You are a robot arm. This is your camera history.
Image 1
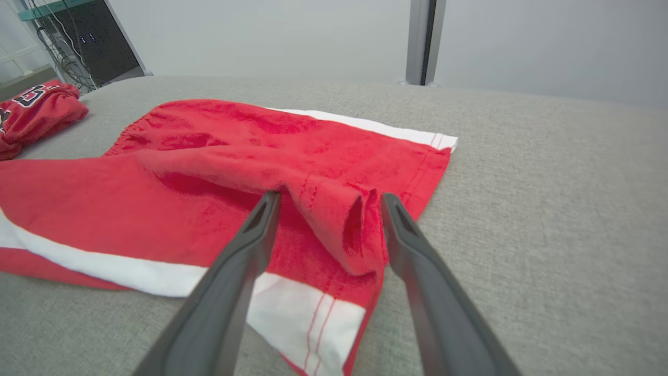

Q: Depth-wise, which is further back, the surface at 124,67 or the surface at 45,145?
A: The surface at 124,67.
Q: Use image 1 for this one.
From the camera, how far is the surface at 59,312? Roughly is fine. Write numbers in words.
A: Fifteen centimetres.
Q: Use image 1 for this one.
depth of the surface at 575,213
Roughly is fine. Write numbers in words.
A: Fifteen centimetres.
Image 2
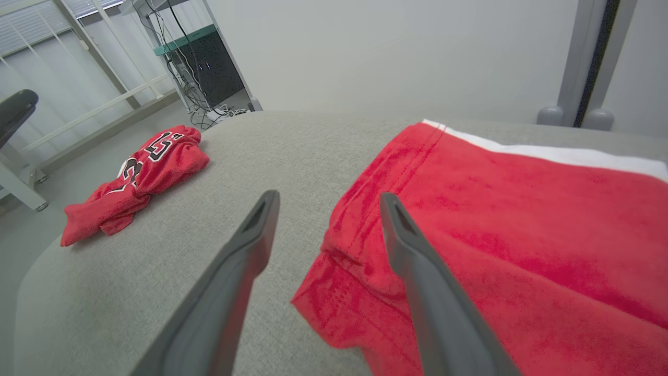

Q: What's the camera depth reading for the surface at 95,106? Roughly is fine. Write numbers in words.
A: Two hundred fifteen centimetres.
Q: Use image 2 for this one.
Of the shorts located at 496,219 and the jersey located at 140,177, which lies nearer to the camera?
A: The shorts.
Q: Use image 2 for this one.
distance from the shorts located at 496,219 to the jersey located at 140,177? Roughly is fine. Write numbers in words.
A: Thirty-seven centimetres.
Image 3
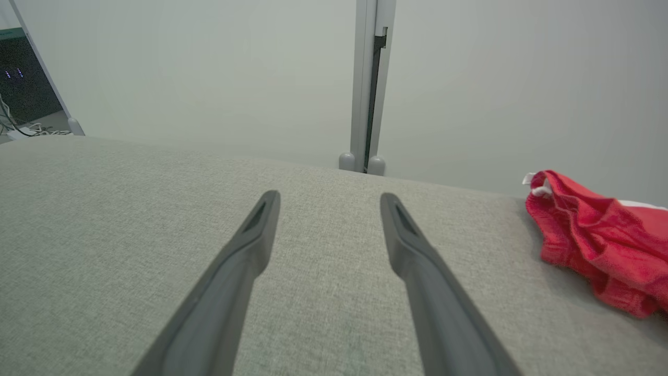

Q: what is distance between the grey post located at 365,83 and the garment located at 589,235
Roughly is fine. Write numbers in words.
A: Forty-three centimetres.
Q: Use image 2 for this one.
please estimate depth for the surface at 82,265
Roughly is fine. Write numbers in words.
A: Twenty-eight centimetres.
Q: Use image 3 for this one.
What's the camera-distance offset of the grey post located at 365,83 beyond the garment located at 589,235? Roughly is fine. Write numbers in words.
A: Thirty-four centimetres.
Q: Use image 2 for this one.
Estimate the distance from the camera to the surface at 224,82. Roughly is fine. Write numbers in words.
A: One hundred eighty-eight centimetres.
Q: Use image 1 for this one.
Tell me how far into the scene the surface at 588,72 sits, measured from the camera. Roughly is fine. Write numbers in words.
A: Forty-three centimetres.
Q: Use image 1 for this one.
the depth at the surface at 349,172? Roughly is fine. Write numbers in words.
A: Eighteen centimetres.
